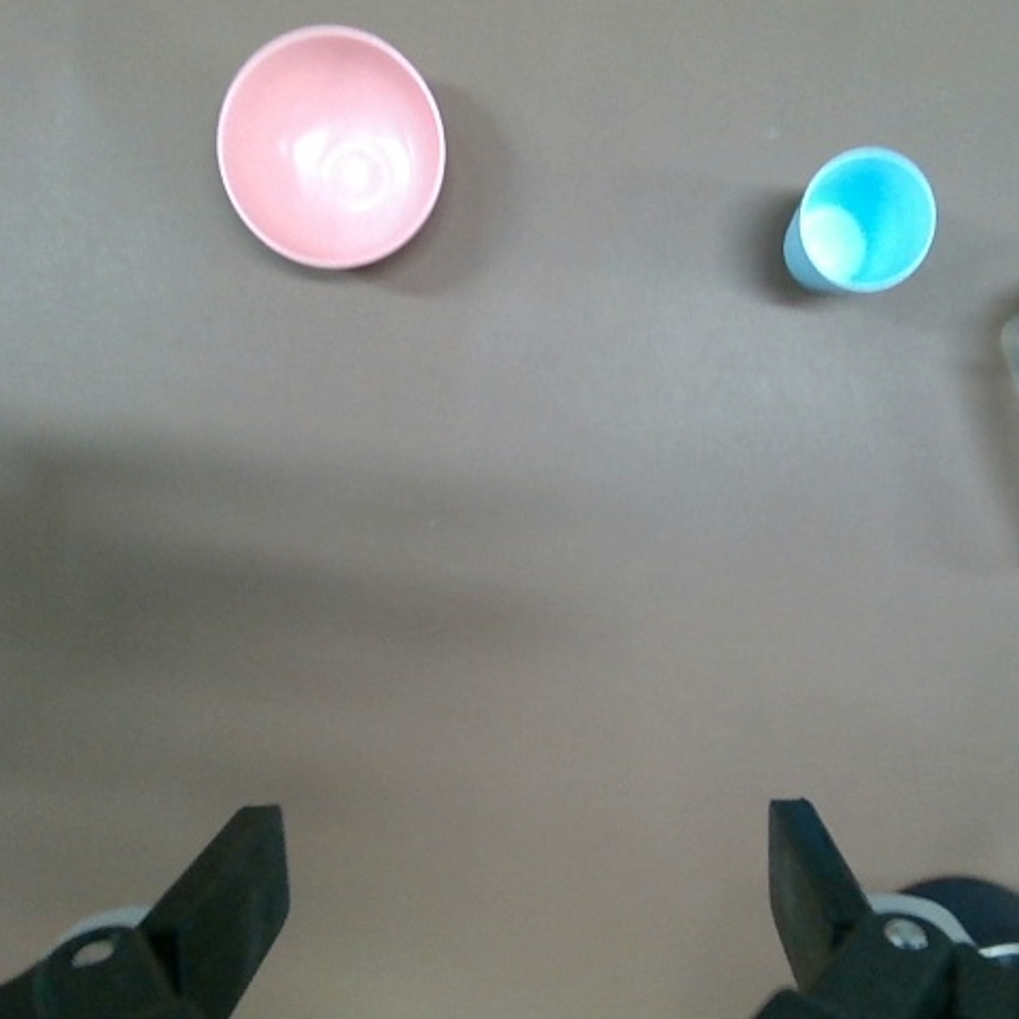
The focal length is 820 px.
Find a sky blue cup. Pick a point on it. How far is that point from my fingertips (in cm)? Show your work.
Where the fingertips would meet: pixel (530, 812), depth ≈ 16.4 cm
Sky blue cup: pixel (865, 221), depth ≈ 53.2 cm
Ahead = object depth - fingertip depth = 53.2 - 16.4 = 36.8 cm
Right of the fingertips ≈ 19.3 cm
Down from the fingertips ≈ -24.9 cm
Straight-line distance = √(ahead² + right² + down²) = √(36.8² + 19.3² + (-24.9)²) = 48.4 cm
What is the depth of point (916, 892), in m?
0.587
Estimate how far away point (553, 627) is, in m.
0.571
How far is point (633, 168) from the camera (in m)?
0.535
